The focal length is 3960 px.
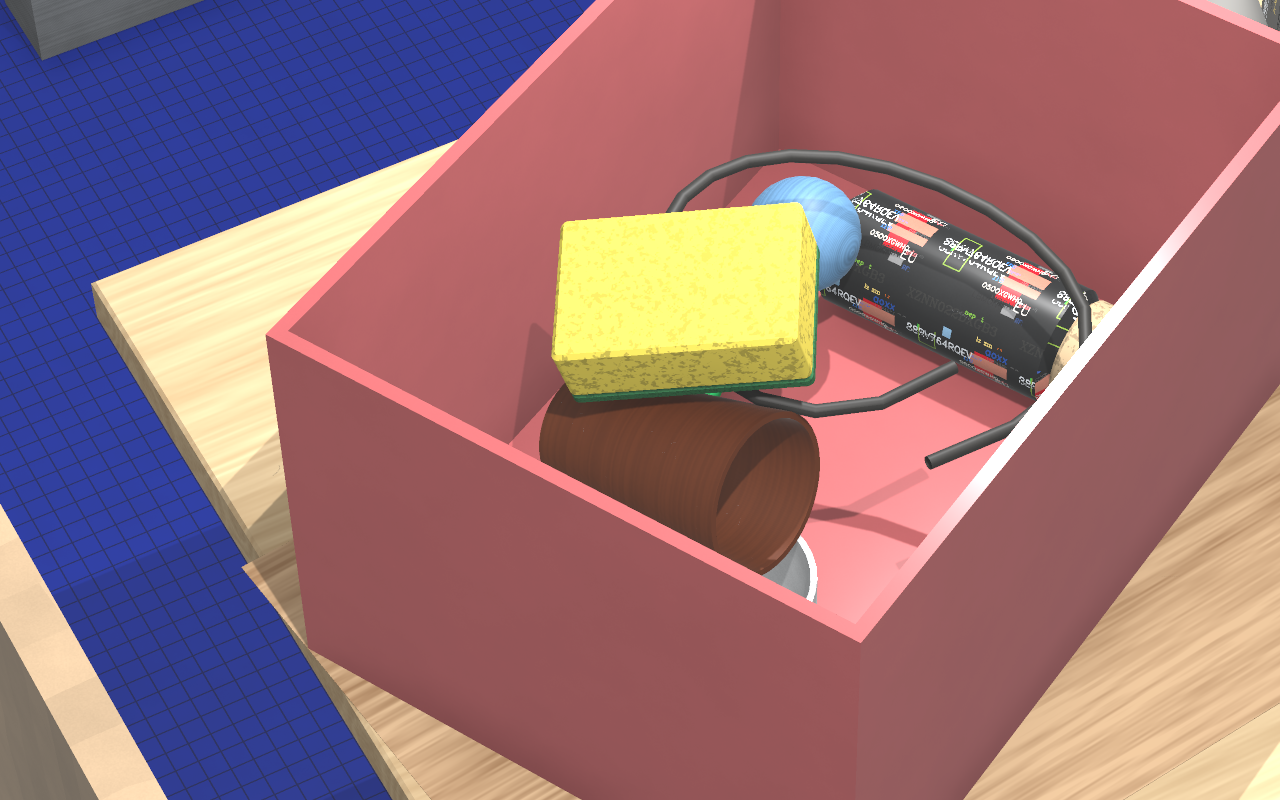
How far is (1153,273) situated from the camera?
5.584ft

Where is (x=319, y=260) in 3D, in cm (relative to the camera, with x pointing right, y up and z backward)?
(-16.3, 7.1, -201.9)

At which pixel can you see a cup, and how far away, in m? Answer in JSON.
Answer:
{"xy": [694, 467], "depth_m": 1.721}

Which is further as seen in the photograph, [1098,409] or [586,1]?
[586,1]

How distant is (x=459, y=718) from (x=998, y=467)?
315 millimetres

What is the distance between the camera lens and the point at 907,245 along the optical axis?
76.05 inches

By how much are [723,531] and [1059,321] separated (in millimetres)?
224

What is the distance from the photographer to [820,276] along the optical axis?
190.3 centimetres

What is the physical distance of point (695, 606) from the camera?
162.9cm

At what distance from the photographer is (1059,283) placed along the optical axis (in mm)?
1914

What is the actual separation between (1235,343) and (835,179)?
277 mm

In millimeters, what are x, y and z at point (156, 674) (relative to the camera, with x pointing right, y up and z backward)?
(-349, -198, -2858)

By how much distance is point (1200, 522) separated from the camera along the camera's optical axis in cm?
189.4

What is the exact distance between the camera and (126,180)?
318.6 centimetres

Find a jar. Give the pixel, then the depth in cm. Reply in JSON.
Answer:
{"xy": [961, 296], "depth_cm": 191.6}

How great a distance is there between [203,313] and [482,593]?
0.34m

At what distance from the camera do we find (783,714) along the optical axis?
1644 mm

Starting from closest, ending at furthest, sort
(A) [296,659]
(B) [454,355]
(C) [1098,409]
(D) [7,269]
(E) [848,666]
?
(E) [848,666] < (C) [1098,409] < (B) [454,355] < (A) [296,659] < (D) [7,269]

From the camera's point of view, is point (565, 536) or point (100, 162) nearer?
point (565, 536)
